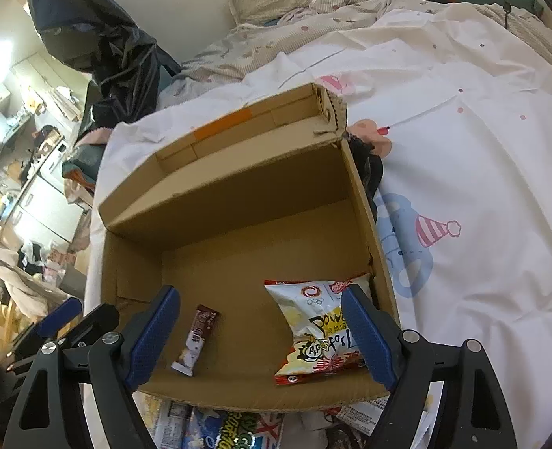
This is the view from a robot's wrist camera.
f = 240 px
1. Could you estimate how far the open cardboard box seen at x=231, y=198 is from the camera? Roughly is fine.
23 centimetres
2. Could you estimate how far the brown chocolate bar seen at x=196, y=342 is from the camera? Roughly is fine.
24 centimetres
3. Could you estimate how far pixel x=90, y=394 is from the camera? Roughly is fine.
26 centimetres
4. Could you estimate how far the white chip bag seen at x=321, y=332 is from the camera? Roughly is fine.
18 centimetres
5. Could you estimate how far pixel x=229, y=37 is from the camera? Roughly is fine.
96 centimetres
6. Could you estimate how far pixel x=203, y=341 is from the camera? Roughly is fine.
25 centimetres
